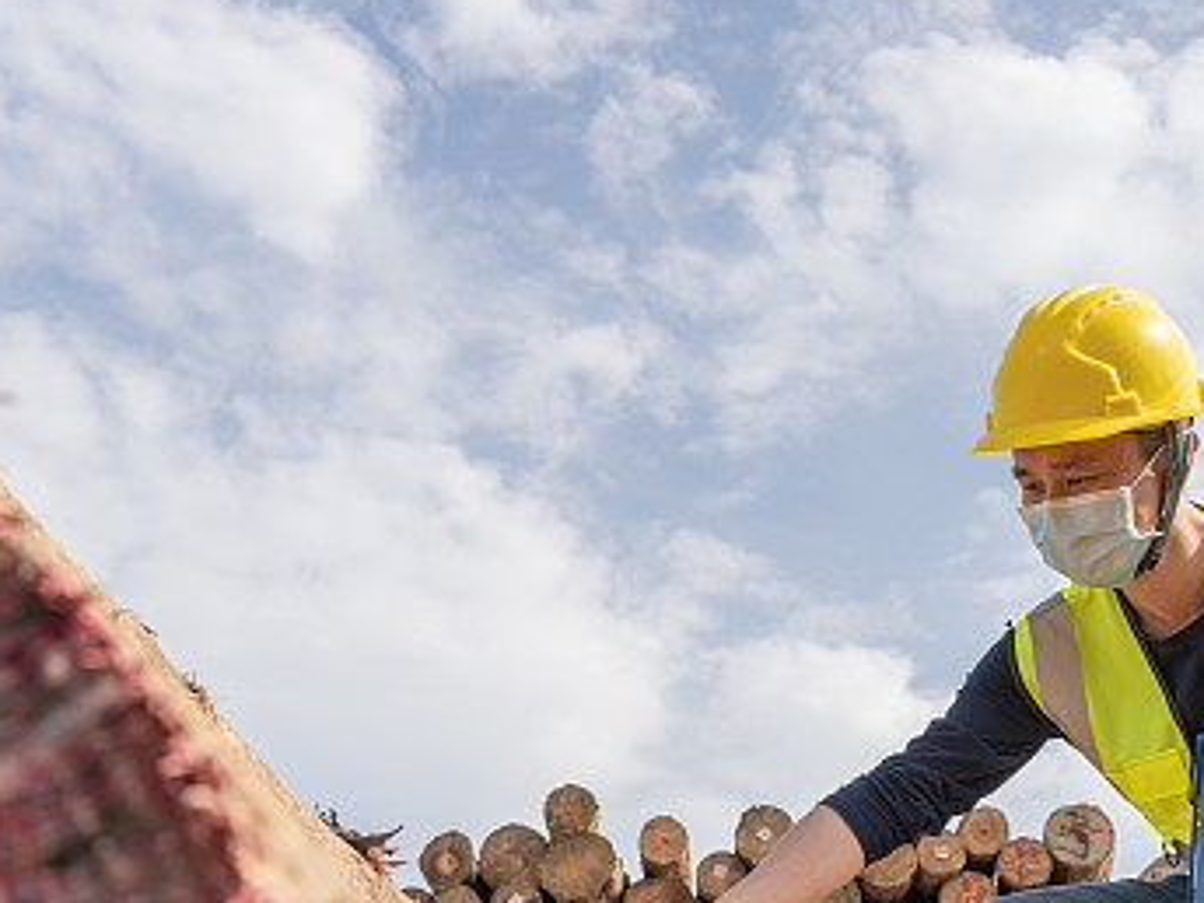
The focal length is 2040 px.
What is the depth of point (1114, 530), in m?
2.005
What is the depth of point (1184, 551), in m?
2.066
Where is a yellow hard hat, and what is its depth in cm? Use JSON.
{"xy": [1090, 372], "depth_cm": 200.4}
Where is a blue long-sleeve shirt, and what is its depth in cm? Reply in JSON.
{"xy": [1191, 698], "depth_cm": 209.3}
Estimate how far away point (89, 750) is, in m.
0.836
